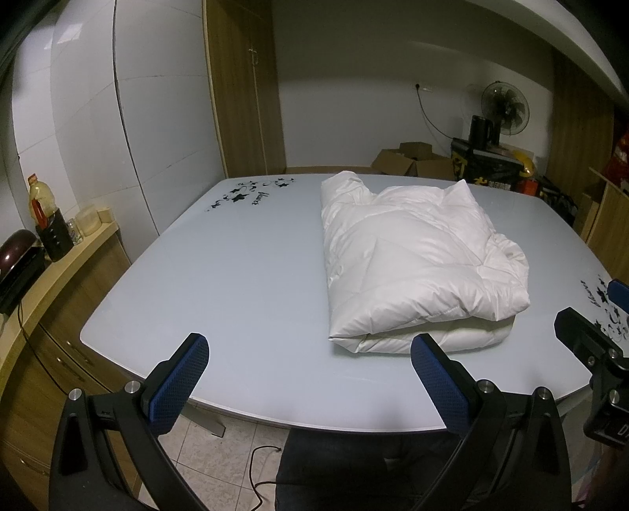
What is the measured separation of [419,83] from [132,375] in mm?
2140

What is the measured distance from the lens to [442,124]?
1.470 m

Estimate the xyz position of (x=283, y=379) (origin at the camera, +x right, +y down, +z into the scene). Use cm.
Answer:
(-3.4, 13.8, 26.6)

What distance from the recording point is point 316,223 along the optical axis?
546 millimetres

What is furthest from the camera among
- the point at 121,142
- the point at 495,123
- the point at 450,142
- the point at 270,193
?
the point at 450,142

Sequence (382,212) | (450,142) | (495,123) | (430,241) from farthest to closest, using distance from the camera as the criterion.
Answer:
(450,142) > (495,123) > (382,212) > (430,241)

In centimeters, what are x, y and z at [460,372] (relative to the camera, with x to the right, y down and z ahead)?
(5.6, 4.1, 7.2)

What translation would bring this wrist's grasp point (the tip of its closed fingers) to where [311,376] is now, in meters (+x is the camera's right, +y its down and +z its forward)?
(0.000, 0.100, 0.137)

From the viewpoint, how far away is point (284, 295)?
37.8cm

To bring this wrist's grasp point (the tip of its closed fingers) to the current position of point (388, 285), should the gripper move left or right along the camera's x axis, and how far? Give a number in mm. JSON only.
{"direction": "right", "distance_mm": 81}

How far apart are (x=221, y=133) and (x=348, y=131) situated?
45.37 inches

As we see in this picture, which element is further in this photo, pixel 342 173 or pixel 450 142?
pixel 450 142

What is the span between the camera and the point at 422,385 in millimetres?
240

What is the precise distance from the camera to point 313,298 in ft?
1.209

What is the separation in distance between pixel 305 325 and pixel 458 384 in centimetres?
27.4

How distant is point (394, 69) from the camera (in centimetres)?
127.4

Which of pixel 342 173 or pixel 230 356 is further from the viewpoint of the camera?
pixel 342 173

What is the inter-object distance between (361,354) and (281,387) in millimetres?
107

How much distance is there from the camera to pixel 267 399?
24.6 cm

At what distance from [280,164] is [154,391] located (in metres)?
1.933

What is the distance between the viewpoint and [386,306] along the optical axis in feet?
0.768

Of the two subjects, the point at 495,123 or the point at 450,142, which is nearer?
the point at 495,123

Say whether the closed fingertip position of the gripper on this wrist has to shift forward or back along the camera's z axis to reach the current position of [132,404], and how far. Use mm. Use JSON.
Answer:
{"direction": "back", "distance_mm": 79}

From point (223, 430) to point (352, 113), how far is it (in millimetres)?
2092

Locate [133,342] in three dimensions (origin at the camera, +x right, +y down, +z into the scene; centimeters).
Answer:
(-29.7, 13.1, 30.6)

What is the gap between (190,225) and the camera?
0.608 m

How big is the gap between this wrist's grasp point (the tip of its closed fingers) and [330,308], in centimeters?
16.6
